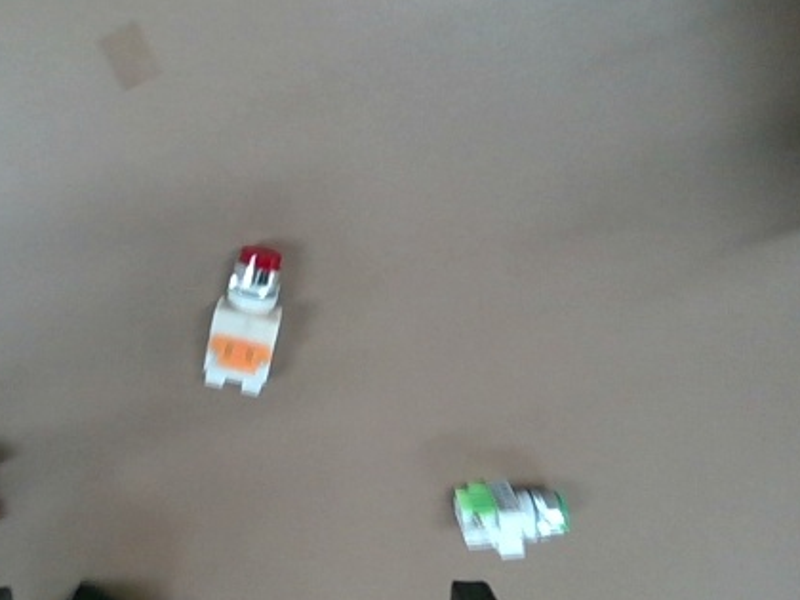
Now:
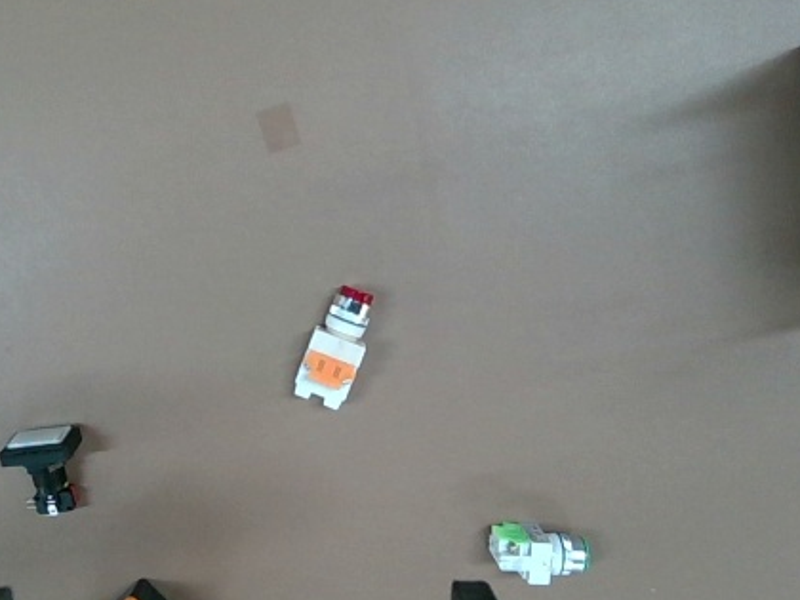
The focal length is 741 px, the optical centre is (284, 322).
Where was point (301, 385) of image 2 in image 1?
[212, 372]
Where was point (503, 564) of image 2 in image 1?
[470, 536]
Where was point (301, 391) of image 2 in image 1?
[214, 378]
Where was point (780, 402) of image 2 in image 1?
[787, 316]
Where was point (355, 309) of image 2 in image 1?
[259, 279]
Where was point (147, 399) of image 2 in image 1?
[43, 400]
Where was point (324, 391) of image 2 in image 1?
[239, 375]
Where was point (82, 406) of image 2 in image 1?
out of view
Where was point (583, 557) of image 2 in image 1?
[561, 519]
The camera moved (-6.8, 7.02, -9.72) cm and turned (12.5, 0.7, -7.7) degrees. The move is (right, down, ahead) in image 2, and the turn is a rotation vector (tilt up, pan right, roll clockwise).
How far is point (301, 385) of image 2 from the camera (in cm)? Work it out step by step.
Same point in image 1: (212, 372)
Lens distortion: small
Corrected for the turn = (212, 372) rotated by (-12.5, -0.7, 7.7) degrees = (182, 528)
Parallax in y = 528 - 385 = 143 px
Pixels from centre = 528 - 322 = 206 px
Depth = (focal length × move down - pixels from centre × move ahead) / parallax = (741 × 7.02 - 206 × (-9.72)) / 143 = (5201.82 - (-2002.32)) / 143 = 7204.14 / 143 = 50.4 cm
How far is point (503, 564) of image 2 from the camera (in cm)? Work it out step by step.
Same point in image 1: (470, 536)
Lens distortion: small
Corrected for the turn = (470, 536) rotated by (-12.5, -0.7, 7.7) degrees = (433, 751)
Parallax in y = 751 - 564 = 187 px
Pixels from centre = 751 - 322 = 429 px
Depth = (focal length × move down - pixels from centre × move ahead) / parallax = (741 × 7.02 - 429 × (-9.72)) / 187 = (5201.82 - (-4169.88)) / 187 = 9371.7 / 187 = 50.1 cm
